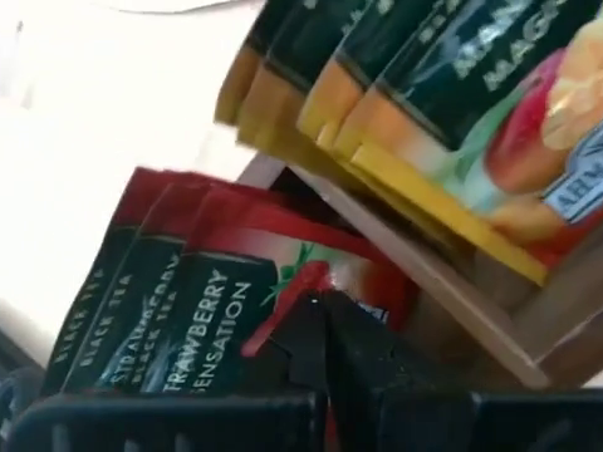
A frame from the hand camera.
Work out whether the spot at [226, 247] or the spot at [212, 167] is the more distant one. spot at [212, 167]
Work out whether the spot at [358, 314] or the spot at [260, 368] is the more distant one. spot at [358, 314]
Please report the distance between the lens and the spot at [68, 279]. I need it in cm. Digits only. 18.8
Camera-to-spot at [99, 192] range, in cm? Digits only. 17.7
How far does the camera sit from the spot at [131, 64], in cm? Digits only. 16.6
